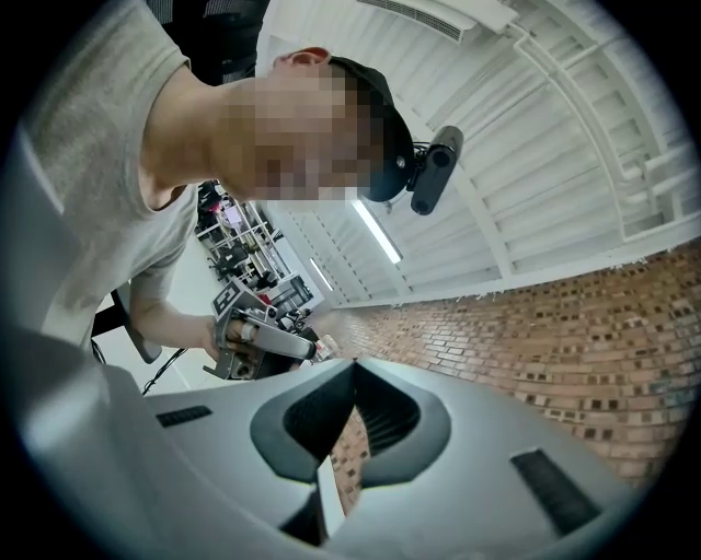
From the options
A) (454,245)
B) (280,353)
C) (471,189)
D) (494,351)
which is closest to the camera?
(280,353)

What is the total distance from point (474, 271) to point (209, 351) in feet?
7.50

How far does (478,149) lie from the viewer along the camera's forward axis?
1.03 m

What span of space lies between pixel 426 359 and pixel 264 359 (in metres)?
1.28

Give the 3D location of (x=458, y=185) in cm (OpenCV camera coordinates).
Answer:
(101.4, -88.4, 129.6)

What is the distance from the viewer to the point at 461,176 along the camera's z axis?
1.26 m

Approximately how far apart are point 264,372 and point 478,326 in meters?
1.41

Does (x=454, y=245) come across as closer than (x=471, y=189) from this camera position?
No

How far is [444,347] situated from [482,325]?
34.1cm

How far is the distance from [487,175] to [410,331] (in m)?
1.72

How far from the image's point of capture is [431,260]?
2.18 meters

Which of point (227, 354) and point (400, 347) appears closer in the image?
point (227, 354)

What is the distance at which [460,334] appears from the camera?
113.7 cm

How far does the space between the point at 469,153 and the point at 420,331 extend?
5.841 feet

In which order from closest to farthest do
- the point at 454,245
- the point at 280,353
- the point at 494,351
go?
the point at 280,353 < the point at 494,351 < the point at 454,245

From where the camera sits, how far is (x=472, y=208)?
1.30 metres

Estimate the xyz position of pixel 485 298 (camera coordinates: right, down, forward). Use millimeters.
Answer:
(1236, 185, 1280)

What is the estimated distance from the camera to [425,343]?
1.32 metres

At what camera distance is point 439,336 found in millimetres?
1287

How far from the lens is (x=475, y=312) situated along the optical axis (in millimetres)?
1215

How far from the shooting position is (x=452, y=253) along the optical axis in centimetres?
184.3

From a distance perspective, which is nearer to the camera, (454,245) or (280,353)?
(280,353)

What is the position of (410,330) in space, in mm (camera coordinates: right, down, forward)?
(627, 569, 1681)
